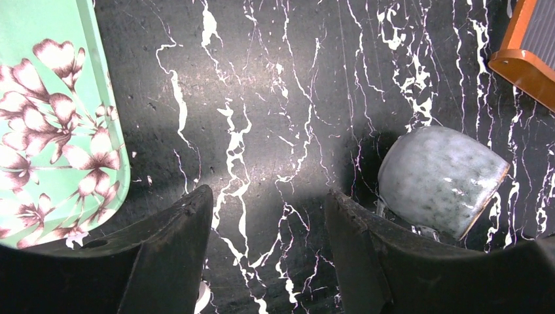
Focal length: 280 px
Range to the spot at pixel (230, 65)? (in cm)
The spot at pixel (230, 65) sits about 24.0 cm away.
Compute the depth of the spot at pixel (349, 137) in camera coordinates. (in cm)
That's 29.0 cm.
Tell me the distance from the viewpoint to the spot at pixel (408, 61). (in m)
About 0.302 m from the camera.
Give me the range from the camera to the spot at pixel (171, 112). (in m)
Estimated at 0.229 m.
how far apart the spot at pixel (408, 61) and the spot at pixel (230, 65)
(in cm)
approx 19.4 cm
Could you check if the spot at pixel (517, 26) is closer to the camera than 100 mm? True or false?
False
